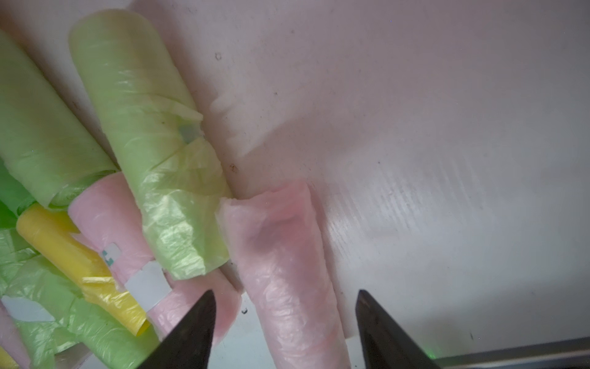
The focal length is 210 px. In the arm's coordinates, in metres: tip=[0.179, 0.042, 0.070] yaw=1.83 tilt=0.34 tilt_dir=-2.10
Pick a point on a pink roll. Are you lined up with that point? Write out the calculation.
Pink roll: pixel (281, 249)
Spot straight below the gripper: (296, 269)
Gap right in the picture ≈ -0.009 m
Gap up in the picture ≈ 0.011 m
Picture right, in the arm's axes = (cos(yaw), sin(yaw)) = (cos(1.83), sin(1.83)) = (-0.256, 0.967)
Picture up, in the arm's axes = (-sin(yaw), cos(yaw)) = (-0.967, -0.256)
Move = gap right · picture right + gap up · picture up = -0.009 · (-0.256, 0.967) + 0.011 · (-0.967, -0.256) = (-0.008, -0.012) m
Target = tip + move = (0.179, 0.042) + (-0.008, -0.012) = (0.171, 0.030) m
Length of the move = √((-0.008)² + (-0.012)²) = 0.014 m
Lined up (within 0.02 m)? 0.014 < 0.02, so yes
